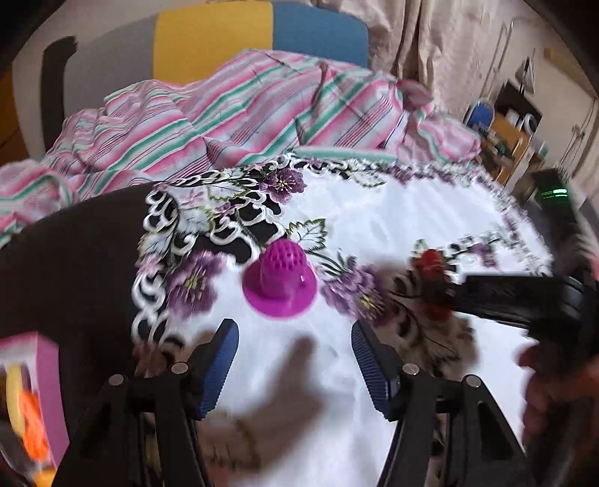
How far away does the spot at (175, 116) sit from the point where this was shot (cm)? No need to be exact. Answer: 35
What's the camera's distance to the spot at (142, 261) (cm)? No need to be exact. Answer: 17
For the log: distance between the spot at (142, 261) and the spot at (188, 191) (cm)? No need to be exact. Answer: 10
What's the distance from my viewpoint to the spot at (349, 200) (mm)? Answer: 253
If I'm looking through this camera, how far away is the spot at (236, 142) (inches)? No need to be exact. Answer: 16
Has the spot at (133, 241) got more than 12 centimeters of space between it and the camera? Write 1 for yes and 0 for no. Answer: 1
